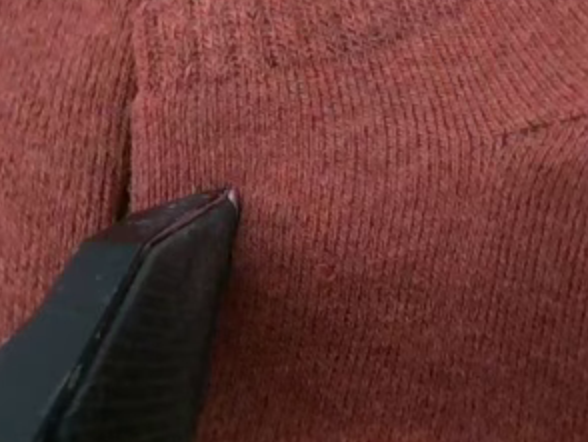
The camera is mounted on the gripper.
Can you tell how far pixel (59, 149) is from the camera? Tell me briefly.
Around 4.2 inches.
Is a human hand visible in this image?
No, none is visible.
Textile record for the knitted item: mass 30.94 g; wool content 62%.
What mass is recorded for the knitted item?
30.94 g
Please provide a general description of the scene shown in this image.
The image is a close view of reddish, finely ribbed knitted fabric that fills nearly the entire frame. A dark gripper extends from the lower left, with its pointed tip at the fabric. A dark gap or fold edge runs down the left side of the material.
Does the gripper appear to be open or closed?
The gripper appears to be closed, with its jaws together at the tip.
